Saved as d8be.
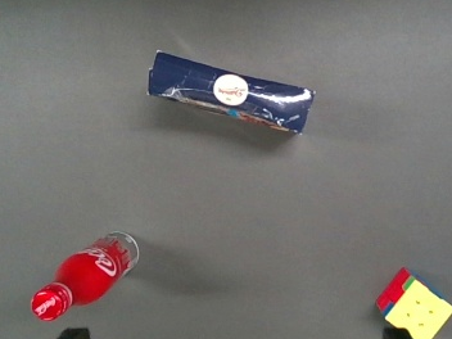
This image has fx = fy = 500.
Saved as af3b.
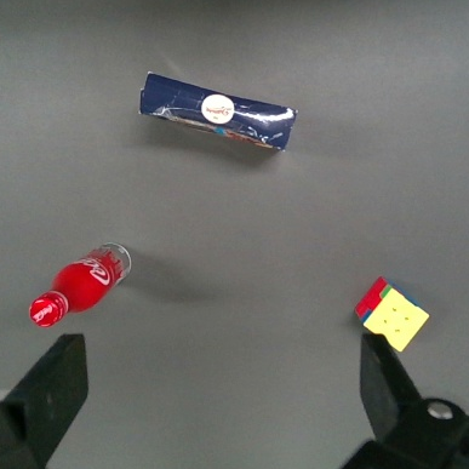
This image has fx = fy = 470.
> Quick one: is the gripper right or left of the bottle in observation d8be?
right
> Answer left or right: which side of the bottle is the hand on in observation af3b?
right
